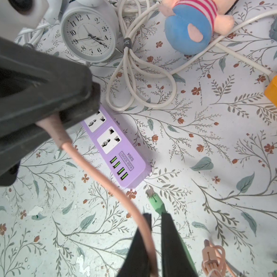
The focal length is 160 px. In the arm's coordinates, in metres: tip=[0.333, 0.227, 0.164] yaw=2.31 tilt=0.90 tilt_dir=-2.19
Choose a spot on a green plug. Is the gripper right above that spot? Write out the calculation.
Green plug: pixel (156, 202)
Going straight down, the gripper lands at: (183, 214)
Gap right in the image ≈ -0.040 m
Gap up in the image ≈ 0.014 m
Image right, in the arm's axes = (cos(yaw), sin(yaw)) = (cos(2.31), sin(2.31)) = (-0.674, 0.739)
Image up, in the arm's axes = (-sin(yaw), cos(yaw)) = (-0.739, -0.674)
Move = gap right × image right + gap up × image up = -0.040 × (-0.674, 0.739) + 0.014 × (-0.739, -0.674) = (0.017, -0.039) m
Target = tip + move = (0.333, 0.227) + (0.017, -0.039) = (0.350, 0.188) m
Distance to move = √(0.017² + (-0.039)²) = 0.043 m
Lined up (within 0.02 m)? 0.043 ≥ 0.02, so no
